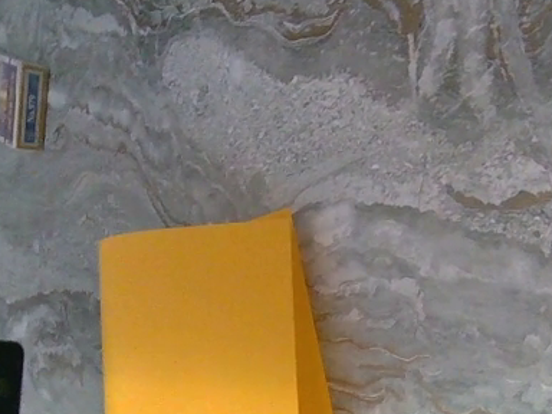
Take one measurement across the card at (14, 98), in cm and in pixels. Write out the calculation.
Actual span ≈ 6.0 cm
Edges: (14, 59), (14, 147)
Apparent span = 147 − 59 = 88 px
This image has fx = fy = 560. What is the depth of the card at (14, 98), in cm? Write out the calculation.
Distance = focal length × actual span / apparent span = 560 × 6.0 / 88 = 38.2 cm
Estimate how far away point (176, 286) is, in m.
0.228
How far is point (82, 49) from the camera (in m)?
0.357
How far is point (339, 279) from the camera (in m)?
0.229
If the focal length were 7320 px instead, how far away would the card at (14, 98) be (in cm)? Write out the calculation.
Distance = focal length × actual span / apparent span = 7320 × 6.0 / 88 = 499.1 cm
